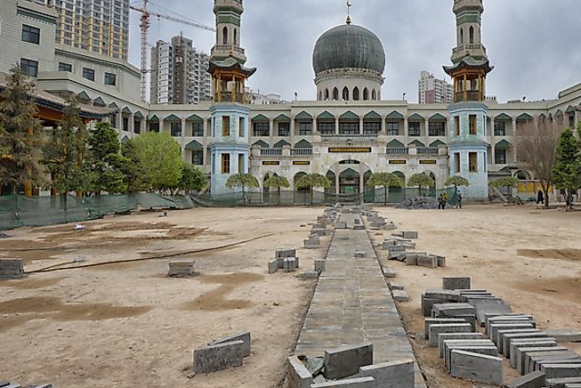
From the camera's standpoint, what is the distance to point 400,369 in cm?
454

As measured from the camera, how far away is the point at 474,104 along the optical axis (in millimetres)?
54339

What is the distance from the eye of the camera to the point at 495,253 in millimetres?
14350

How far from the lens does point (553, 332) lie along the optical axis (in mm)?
6178

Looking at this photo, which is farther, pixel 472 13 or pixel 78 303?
pixel 472 13

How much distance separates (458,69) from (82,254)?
169 ft

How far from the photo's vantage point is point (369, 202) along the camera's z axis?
2056 inches

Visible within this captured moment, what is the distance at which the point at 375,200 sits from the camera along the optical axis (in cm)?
5230

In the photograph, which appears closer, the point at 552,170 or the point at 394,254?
the point at 394,254

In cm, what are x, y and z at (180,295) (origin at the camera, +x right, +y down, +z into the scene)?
(-208, 194, 973)

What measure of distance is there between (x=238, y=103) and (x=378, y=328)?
179 ft

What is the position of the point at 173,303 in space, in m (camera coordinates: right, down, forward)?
(-2.07, 1.95, 9.10)

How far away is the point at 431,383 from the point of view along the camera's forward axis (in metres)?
4.99

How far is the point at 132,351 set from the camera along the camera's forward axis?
6.51 m

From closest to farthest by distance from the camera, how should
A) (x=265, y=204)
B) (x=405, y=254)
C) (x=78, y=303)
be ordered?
(x=78, y=303) → (x=405, y=254) → (x=265, y=204)

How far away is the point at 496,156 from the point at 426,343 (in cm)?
6367

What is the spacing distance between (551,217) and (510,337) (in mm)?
27952

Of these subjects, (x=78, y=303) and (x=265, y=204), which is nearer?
(x=78, y=303)

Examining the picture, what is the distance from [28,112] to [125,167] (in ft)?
34.1

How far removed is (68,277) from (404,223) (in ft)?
62.1

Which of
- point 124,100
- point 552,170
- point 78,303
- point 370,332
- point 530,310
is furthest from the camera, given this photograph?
point 124,100

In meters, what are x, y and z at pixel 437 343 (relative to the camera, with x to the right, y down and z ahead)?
(1.90, 1.92, 6.07)

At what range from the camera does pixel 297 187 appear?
55.7 m
